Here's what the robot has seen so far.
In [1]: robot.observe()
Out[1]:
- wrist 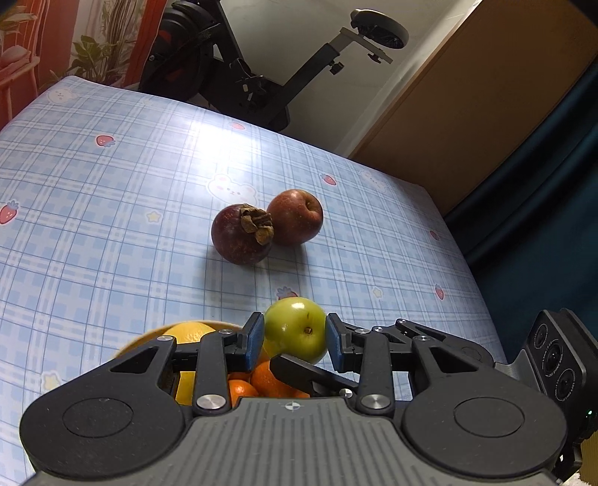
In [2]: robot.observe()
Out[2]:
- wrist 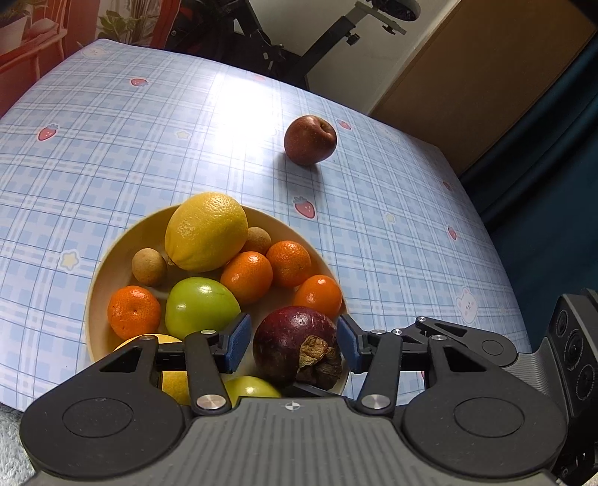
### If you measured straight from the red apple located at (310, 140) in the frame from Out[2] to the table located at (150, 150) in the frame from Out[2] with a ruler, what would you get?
17.8 centimeters

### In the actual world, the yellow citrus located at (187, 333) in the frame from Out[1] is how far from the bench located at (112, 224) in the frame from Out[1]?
15.0 centimeters

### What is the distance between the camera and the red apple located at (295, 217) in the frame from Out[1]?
28.3 centimeters

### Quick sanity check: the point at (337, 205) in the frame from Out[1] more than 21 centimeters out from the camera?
Yes

